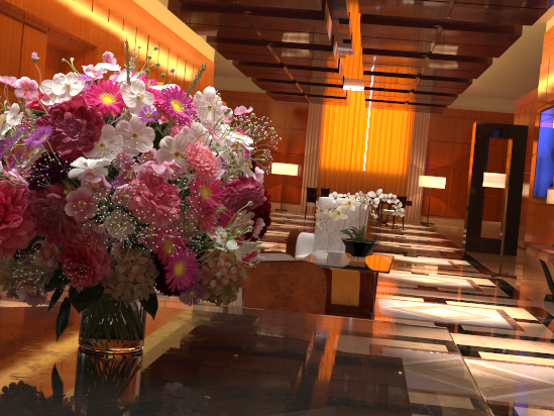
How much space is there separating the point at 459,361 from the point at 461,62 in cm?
1316

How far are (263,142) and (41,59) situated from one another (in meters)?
18.1

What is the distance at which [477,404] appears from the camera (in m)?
1.74

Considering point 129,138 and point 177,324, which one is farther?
point 177,324

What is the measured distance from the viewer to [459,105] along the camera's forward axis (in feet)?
93.2

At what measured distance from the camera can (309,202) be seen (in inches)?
950

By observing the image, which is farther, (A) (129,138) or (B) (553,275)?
(B) (553,275)

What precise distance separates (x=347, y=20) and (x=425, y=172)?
12.5m

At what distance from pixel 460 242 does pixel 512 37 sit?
8361 millimetres

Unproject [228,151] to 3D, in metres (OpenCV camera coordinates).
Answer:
(-0.12, -0.14, 2.20)

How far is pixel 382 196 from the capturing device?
780cm

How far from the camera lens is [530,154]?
63.2 feet

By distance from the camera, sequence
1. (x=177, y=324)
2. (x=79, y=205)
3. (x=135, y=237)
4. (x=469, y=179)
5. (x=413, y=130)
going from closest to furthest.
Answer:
(x=79, y=205), (x=135, y=237), (x=177, y=324), (x=469, y=179), (x=413, y=130)

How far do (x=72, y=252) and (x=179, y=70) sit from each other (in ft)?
56.6

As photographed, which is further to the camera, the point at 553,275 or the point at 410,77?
the point at 410,77

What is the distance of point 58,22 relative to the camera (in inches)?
438

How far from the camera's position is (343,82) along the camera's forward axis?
20.7m

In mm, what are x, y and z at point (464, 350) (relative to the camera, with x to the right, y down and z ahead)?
(1362, 1035, 6477)

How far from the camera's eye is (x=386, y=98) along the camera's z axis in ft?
72.8

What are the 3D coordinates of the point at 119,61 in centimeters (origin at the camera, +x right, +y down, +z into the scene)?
(-243, -228, 1386)

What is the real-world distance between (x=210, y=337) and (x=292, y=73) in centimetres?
1669

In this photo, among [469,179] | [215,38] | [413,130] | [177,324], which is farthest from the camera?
[413,130]

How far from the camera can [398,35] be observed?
41.7 feet
